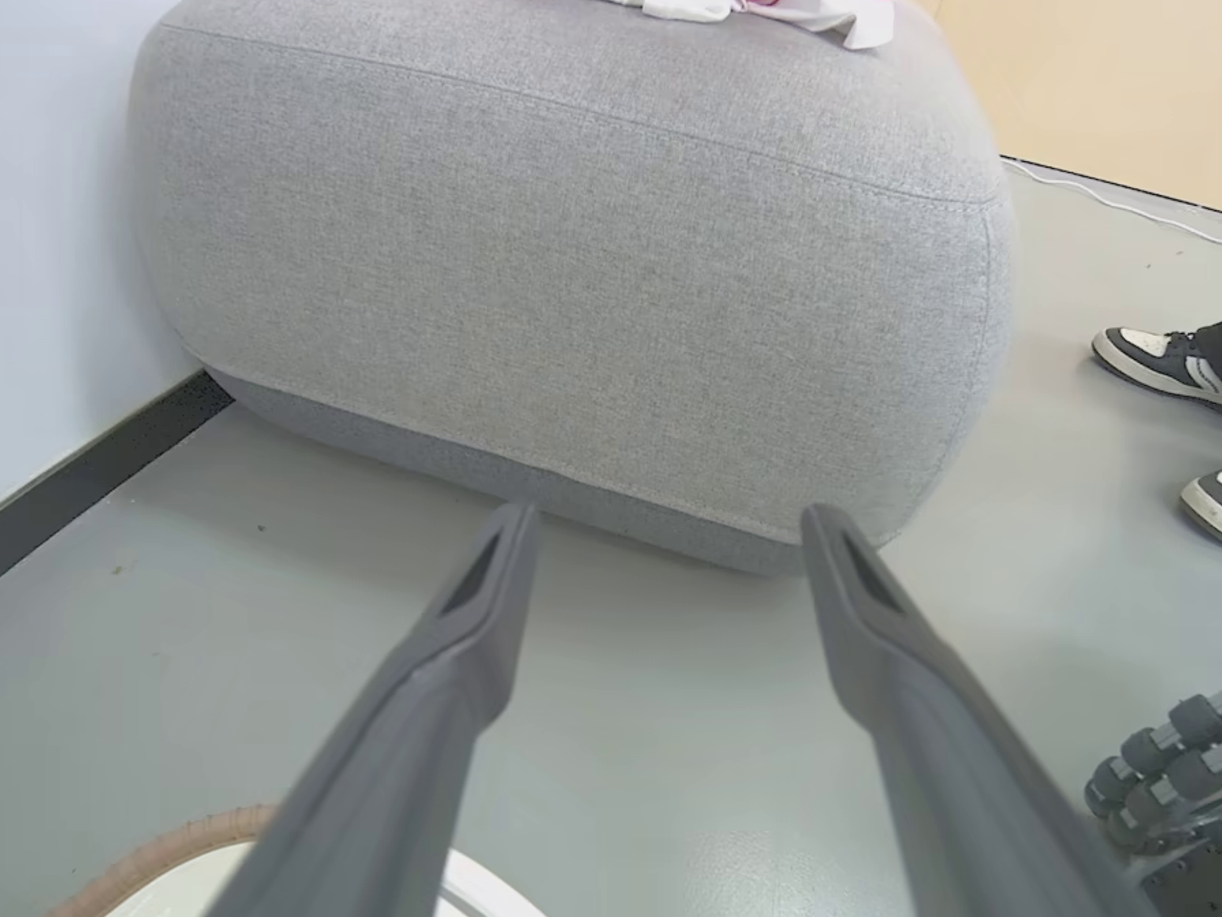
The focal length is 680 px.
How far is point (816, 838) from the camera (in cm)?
38.1
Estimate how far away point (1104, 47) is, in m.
1.525
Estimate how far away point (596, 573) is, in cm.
49.9
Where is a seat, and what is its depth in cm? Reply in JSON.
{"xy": [574, 229], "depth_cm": 32.8}
